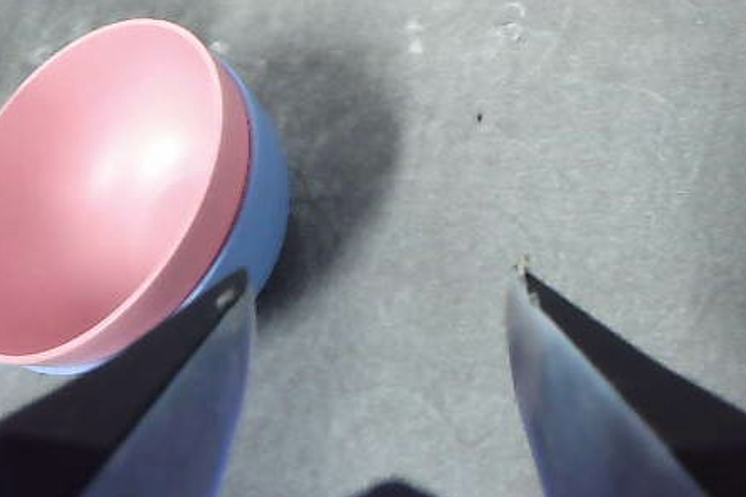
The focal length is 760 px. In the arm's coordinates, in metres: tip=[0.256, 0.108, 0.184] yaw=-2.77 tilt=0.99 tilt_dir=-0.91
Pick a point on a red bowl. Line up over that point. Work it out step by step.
Red bowl: pixel (93, 193)
Where the gripper would land: (570, 457)
Error right in the image ≈ -0.208 m
Error up in the image ≈ 0.125 m
Image right, in the arm's axes = (cos(yaw), sin(yaw)) = (cos(-2.77), sin(-2.77)) = (-0.932, -0.363)
Image up, in the arm's axes = (-sin(yaw), cos(yaw)) = (0.363, -0.932)
Move = error right × image right + error up × image up = -0.208 × (-0.932, -0.363) + 0.125 × (0.363, -0.932) = (0.239, -0.041) m
Goal = tip + move = (0.256, 0.108) + (0.239, -0.041) = (0.495, 0.067) m
Distance to move = √(0.239² + (-0.041)²) = 0.242 m
Lined up before moving (within 0.02 m)? 0.242 ≥ 0.02, so no
